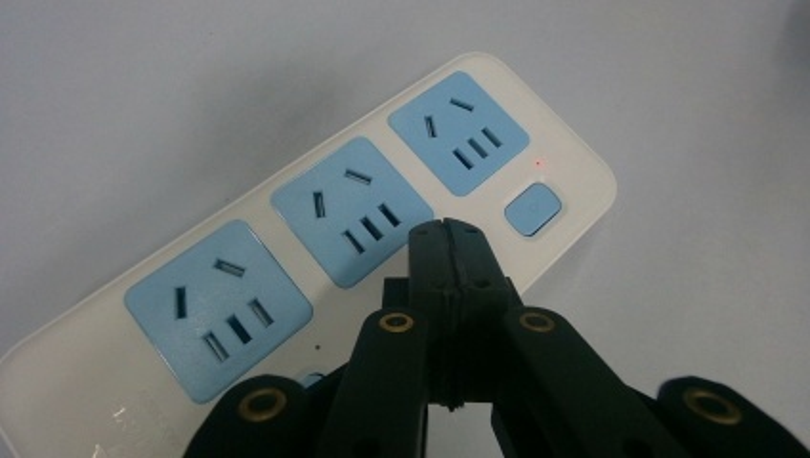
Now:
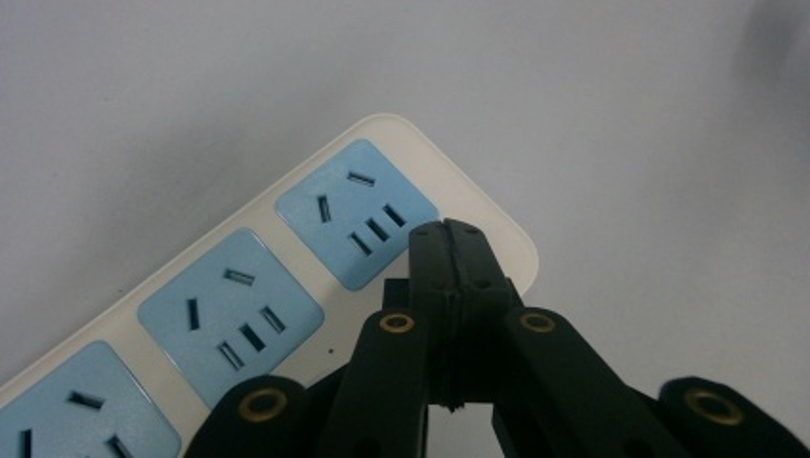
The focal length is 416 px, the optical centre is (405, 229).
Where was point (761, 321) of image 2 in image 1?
[802, 275]
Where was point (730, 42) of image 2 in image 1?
[775, 30]
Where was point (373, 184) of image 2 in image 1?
[472, 110]
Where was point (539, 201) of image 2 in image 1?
[602, 153]
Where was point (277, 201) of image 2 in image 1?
[390, 116]
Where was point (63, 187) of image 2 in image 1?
[175, 105]
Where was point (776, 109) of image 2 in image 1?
out of view
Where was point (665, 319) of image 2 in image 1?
[715, 265]
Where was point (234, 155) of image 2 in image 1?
[327, 90]
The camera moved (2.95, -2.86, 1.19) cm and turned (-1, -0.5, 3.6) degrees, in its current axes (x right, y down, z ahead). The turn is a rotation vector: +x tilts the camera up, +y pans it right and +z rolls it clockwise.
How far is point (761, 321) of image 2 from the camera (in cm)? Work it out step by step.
In image 1: (802, 275)
Lens distortion: small
With the camera's turn undone = (802, 275) rotated by (1, 0.5, -3.6) degrees = (810, 243)
Shift in y = 243 - 321 = -78 px
Pixels from centre = 243 - 229 = 14 px
Depth = (focal length * move down - pixels from centre * move ahead) / shift = (416 * (-2.86) - 14 * 1.19) / (-78) = (-1189.76 - 16.66) / (-78) = -1206.42 / (-78) = 15.5 cm
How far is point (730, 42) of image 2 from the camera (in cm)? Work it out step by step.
In image 1: (775, 30)
Lens distortion: small
With the camera's turn undone = (775, 30) rotated by (1, 0.5, -3.6) degrees = (771, -4)
Shift in y = -4 - 42 = -46 px
Pixels from centre = -4 - 229 = -233 px
Depth = (focal length * move down - pixels from centre * move ahead) / shift = (416 * (-2.86) - (-233) * 1.19) / (-46) = (-1189.76 - (-277.27)) / (-46) = -912.49 / (-46) = 19.8 cm
